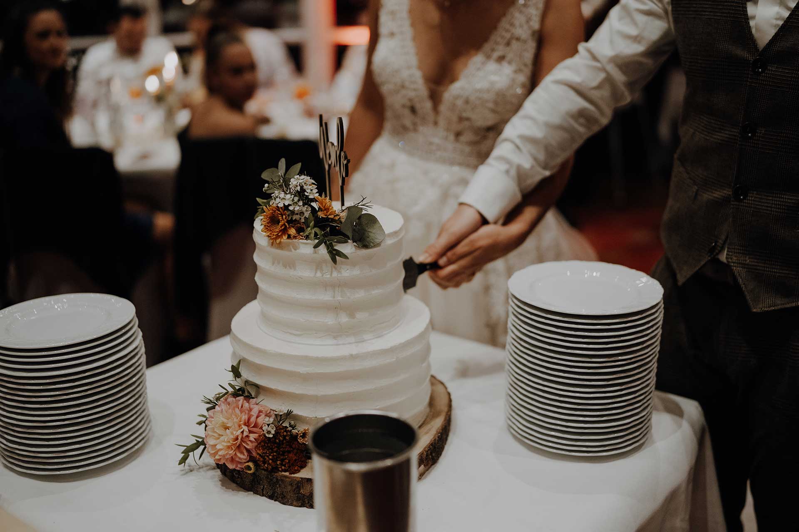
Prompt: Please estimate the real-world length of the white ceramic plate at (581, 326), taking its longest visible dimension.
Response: 0.19 m

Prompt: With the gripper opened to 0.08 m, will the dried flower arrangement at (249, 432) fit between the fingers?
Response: Nope

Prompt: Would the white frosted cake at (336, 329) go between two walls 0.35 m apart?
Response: Yep

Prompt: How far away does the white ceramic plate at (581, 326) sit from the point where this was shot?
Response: 1.36 m

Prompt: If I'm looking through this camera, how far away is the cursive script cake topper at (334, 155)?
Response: 1.40 m

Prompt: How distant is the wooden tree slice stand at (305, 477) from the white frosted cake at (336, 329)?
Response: 0.19 m

